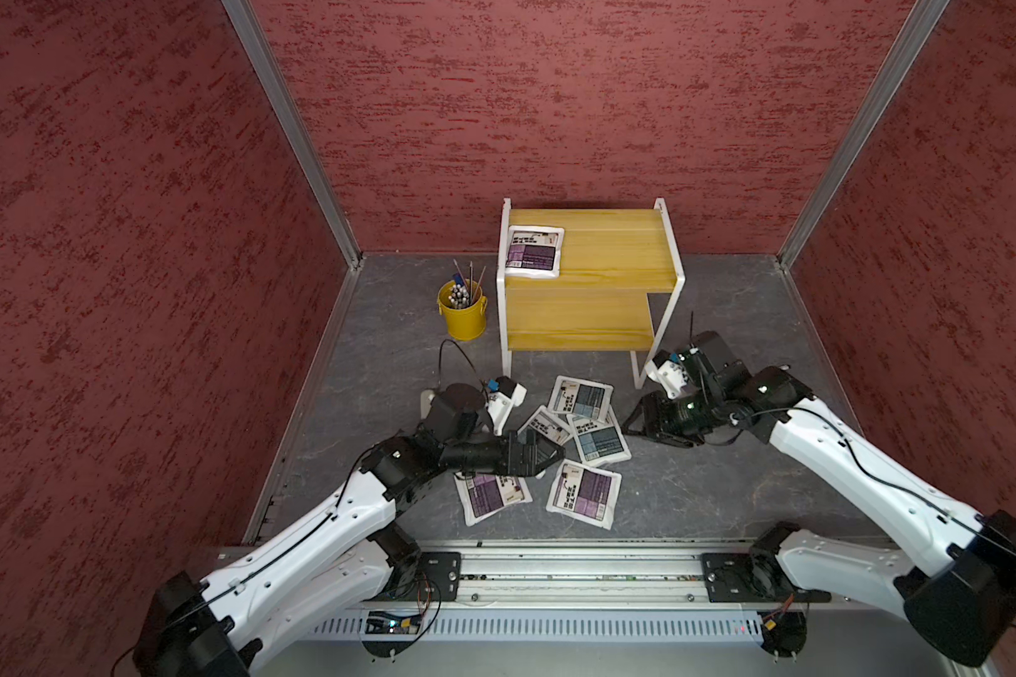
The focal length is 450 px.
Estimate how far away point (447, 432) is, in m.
0.594
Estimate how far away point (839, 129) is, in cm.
98.4
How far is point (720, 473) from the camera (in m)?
0.873
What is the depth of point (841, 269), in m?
1.053
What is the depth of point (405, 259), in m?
1.224
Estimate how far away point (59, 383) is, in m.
0.518
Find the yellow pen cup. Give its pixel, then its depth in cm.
(467, 323), 102.7 cm
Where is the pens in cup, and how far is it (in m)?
(461, 296), 0.925 m
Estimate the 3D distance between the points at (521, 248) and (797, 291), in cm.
86.0
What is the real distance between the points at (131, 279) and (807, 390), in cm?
87.7
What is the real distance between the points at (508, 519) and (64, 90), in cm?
85.4
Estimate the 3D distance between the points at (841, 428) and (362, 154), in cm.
103.6
